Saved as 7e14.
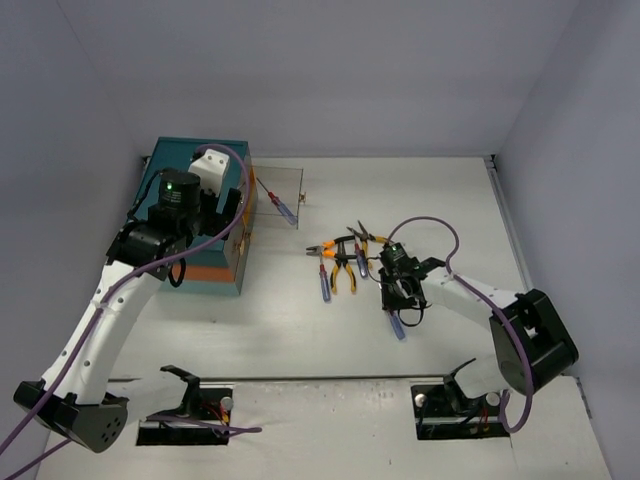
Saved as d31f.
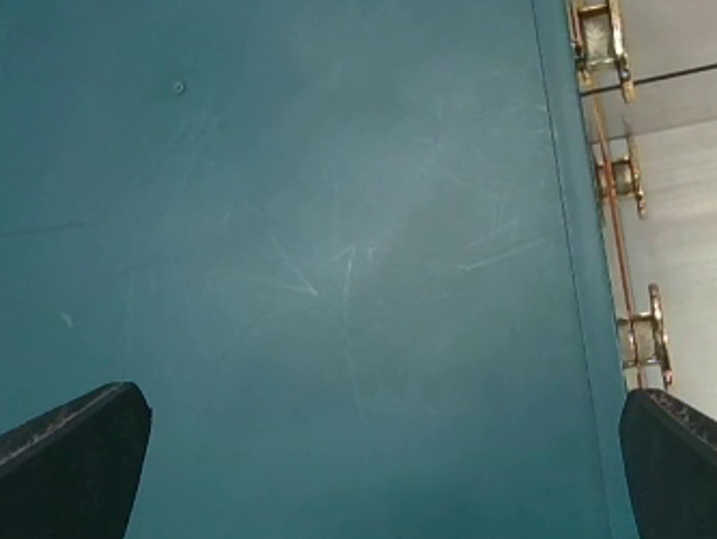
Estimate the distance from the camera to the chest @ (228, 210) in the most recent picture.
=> I'd say 24.1 centimetres.
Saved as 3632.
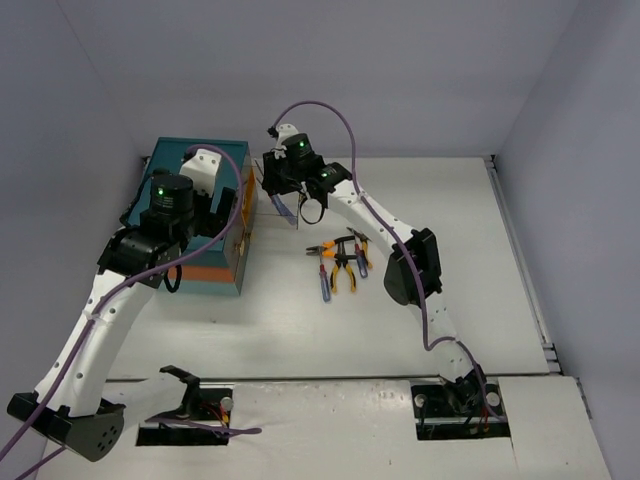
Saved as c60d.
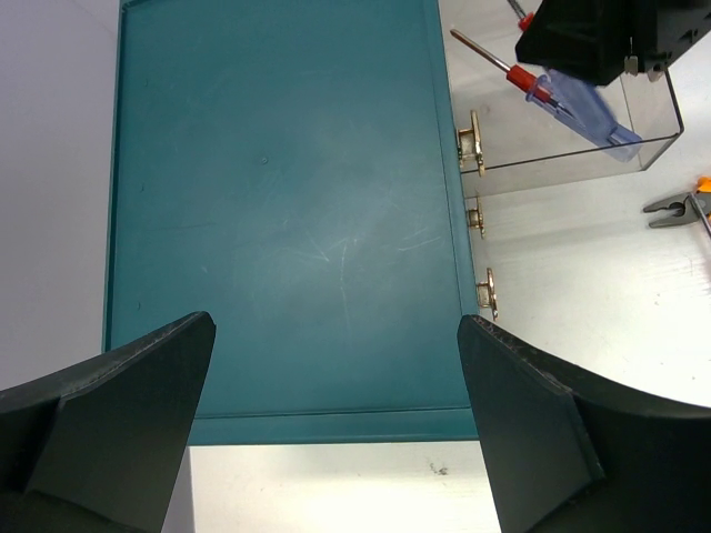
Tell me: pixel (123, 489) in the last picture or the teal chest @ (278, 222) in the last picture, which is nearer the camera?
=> The closer one is pixel (123, 489) in the last picture.
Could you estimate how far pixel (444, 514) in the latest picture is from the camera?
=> I'd estimate 40.9 centimetres.
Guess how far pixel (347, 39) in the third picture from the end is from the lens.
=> I'd estimate 23.7 centimetres.
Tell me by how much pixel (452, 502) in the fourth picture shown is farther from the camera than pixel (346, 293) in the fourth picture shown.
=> I'd say 17.6 centimetres.
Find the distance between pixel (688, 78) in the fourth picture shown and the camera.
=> Looks like 41.2 centimetres.
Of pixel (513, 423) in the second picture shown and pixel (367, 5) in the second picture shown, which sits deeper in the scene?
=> Pixel (367, 5) in the second picture shown is deeper.
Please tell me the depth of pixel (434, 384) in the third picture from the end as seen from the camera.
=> Depth: 20.9 centimetres.
